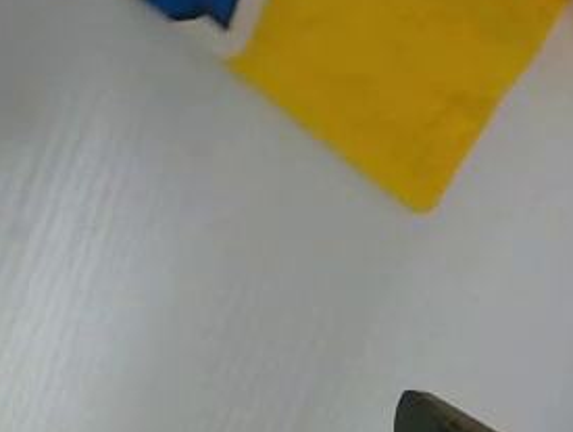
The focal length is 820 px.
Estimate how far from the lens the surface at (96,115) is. 8.3 inches
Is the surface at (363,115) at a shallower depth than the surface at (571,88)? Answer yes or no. yes
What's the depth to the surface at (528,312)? 13.0 inches
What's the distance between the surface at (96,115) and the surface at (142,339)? 2.8 inches
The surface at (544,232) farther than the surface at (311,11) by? 3.3 inches
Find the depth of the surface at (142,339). 9.5 inches
